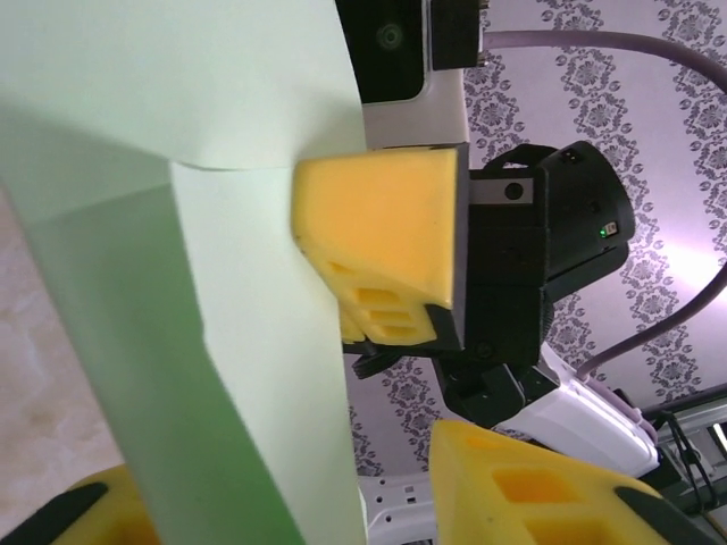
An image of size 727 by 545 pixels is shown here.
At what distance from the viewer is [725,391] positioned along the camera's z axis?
2.323 ft

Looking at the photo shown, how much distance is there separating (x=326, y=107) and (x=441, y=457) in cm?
6.6

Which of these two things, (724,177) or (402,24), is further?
(724,177)

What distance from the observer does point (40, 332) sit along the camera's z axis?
36.2cm

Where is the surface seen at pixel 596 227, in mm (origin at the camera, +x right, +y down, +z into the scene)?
(112, -23, 206)

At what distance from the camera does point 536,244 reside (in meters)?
0.130

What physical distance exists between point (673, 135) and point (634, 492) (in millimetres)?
735

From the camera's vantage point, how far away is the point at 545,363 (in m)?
0.279

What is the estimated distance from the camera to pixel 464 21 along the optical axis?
0.409 feet

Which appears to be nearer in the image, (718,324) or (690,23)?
(690,23)

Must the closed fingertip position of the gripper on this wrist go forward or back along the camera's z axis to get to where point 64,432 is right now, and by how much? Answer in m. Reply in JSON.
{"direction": "forward", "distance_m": 0.255}

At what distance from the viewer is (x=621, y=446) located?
1.158 ft

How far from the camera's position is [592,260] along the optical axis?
0.717 ft

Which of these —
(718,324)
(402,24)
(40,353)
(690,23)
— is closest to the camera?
(402,24)

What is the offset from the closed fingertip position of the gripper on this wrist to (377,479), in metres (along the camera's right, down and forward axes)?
(0.020, 0.158, 0.327)

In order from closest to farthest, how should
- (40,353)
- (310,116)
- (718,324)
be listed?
(310,116) < (40,353) < (718,324)

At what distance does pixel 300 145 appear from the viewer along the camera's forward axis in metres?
0.065

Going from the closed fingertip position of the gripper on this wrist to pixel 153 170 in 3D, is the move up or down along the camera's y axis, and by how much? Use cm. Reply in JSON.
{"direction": "up", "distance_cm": 4.5}

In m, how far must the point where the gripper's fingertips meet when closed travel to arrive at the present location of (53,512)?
0.054

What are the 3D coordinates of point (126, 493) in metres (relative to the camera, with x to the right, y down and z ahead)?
(-0.032, 0.030, 0.062)

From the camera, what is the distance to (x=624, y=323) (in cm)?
68.9

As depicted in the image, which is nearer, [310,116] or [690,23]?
[310,116]

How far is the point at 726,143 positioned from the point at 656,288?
223 millimetres

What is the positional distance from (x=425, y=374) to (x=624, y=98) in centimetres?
50.5

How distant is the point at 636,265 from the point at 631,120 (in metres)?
0.210

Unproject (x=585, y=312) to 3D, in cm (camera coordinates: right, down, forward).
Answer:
(35.5, 5.6, 68.7)

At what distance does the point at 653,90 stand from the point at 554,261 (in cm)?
57.0
